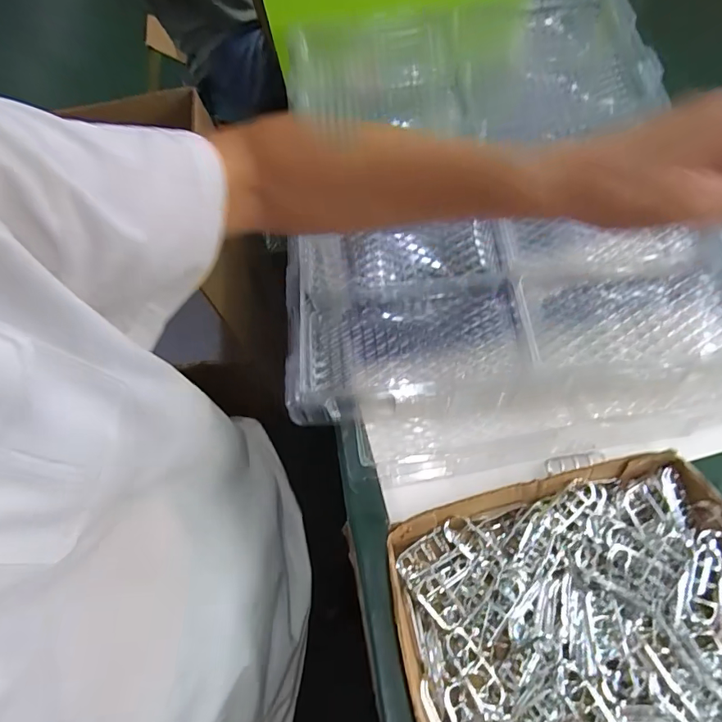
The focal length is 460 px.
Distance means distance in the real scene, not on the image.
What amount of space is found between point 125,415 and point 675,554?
1.308 feet

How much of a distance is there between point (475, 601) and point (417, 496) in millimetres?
98

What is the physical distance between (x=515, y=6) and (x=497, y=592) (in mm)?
689

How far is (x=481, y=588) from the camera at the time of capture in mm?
344

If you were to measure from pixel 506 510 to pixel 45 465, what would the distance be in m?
0.320

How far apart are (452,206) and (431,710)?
33.4 cm

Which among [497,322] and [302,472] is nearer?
[497,322]

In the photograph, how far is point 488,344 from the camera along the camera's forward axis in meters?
0.417

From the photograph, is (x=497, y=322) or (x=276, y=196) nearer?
(x=276, y=196)

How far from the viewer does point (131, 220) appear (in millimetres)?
274

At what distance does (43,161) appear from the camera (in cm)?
23.5

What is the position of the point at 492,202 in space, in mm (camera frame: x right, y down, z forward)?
(84, -99, 289)

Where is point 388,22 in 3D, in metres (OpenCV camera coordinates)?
(0.041, -0.452, 0.632)

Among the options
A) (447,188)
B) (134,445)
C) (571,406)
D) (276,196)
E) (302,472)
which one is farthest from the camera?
(302,472)

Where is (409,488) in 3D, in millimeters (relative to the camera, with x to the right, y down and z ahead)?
(45, 114, 406)

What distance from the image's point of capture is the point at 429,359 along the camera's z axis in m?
0.414

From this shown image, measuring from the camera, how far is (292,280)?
1.474 feet

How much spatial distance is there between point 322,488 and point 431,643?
1.369 feet

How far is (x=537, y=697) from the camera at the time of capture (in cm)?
29.8

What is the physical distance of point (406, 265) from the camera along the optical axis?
0.463 meters

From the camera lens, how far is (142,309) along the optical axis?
34.8 centimetres

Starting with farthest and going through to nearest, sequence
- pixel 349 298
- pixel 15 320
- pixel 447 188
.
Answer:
pixel 349 298 > pixel 447 188 > pixel 15 320
